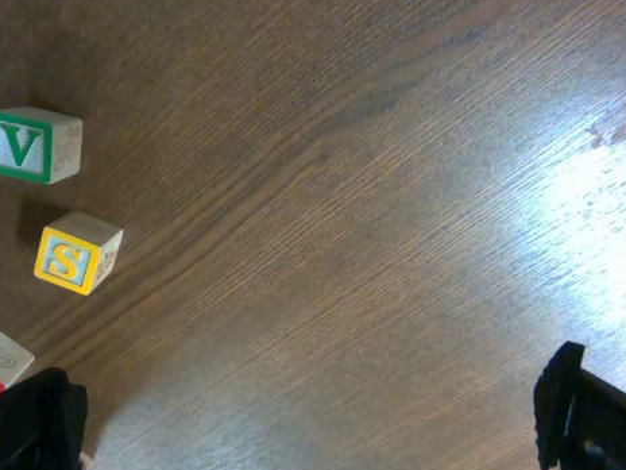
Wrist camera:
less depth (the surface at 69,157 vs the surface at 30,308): the surface at 69,157
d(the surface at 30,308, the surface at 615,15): 36 centimetres
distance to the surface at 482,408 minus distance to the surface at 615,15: 8 centimetres
